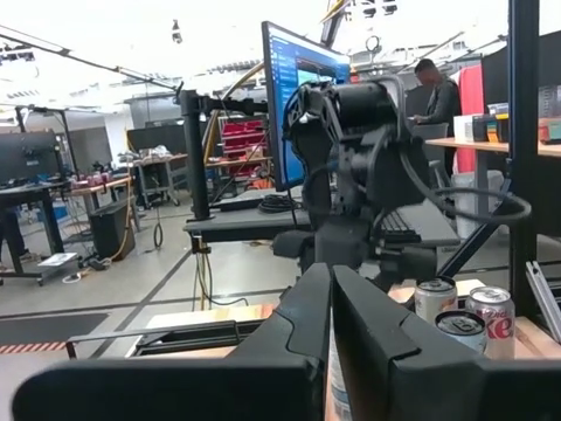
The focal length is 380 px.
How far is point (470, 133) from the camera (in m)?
2.861
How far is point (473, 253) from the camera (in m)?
0.680
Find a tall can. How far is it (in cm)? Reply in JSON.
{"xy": [436, 296], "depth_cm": 51.2}
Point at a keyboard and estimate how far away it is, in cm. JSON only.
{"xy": [397, 229], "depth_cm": 101.3}
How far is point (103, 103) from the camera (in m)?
5.147
